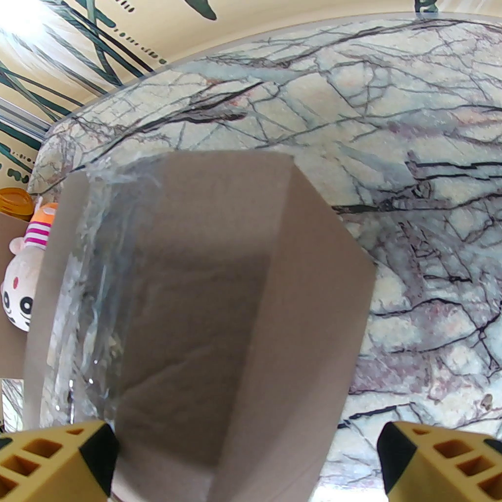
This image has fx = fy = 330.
Q: A gripper heading camera-left to come level with the plush toy halts here. Which error is this, stopped short or overshot?
A: stopped short
Q: If the plush toy is the target, which direction of camera turn would correct the aim, left or right?
A: left
